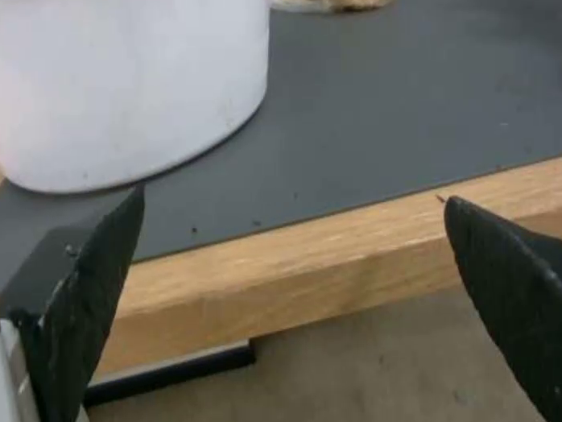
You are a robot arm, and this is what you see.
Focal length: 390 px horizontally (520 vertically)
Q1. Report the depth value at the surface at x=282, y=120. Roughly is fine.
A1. 26cm

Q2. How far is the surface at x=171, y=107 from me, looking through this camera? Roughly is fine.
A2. 22cm

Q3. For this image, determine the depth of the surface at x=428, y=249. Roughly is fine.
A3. 17cm

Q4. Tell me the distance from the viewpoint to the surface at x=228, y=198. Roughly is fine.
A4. 21cm

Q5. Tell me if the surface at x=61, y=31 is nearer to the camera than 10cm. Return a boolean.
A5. false

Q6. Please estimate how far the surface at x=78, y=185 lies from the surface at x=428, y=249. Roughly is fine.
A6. 19cm

